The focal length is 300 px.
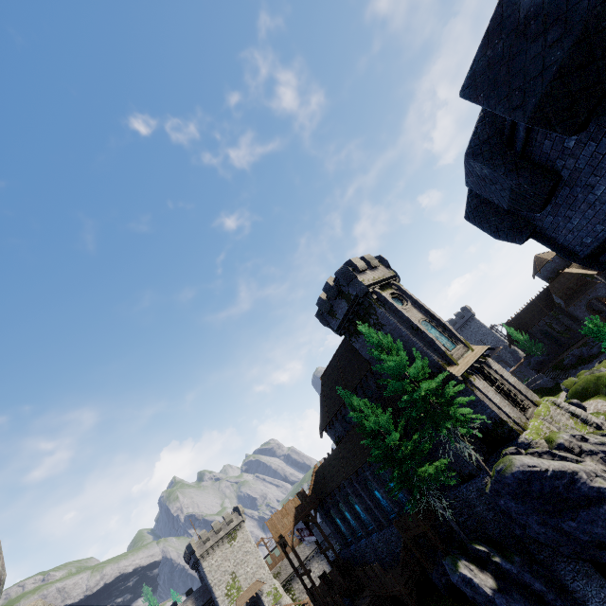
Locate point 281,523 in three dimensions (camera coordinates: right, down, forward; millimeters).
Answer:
(-2479, 25611, 35250)

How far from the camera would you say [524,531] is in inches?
745

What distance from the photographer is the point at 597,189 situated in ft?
17.9

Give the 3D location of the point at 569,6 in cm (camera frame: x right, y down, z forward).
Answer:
(324, -361, 368)

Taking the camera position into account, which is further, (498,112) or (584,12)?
(498,112)

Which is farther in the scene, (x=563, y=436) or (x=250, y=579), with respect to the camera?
(x=250, y=579)

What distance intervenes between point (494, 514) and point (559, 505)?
5.60 metres

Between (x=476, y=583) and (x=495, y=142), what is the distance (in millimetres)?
25265

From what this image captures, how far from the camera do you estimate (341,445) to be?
36.1 meters

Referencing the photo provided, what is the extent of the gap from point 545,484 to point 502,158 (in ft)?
65.9

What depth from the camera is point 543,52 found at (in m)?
4.02

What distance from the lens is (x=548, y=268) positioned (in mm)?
52375

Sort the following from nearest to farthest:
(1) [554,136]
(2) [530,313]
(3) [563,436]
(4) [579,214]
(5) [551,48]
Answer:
(5) [551,48]
(1) [554,136]
(4) [579,214]
(3) [563,436]
(2) [530,313]

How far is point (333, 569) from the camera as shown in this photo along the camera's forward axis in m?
33.5

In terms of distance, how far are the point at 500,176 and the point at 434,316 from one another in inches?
1001

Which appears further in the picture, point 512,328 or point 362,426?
point 512,328

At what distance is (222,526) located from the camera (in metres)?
60.4

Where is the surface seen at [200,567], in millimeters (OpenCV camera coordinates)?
(-19136, 49295, 56438)

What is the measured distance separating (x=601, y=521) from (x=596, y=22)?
23.3 metres

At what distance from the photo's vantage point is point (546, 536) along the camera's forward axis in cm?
1759

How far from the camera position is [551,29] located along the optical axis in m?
3.88

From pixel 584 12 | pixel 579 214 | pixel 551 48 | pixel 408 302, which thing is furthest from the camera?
pixel 408 302

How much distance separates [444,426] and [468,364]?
901 cm
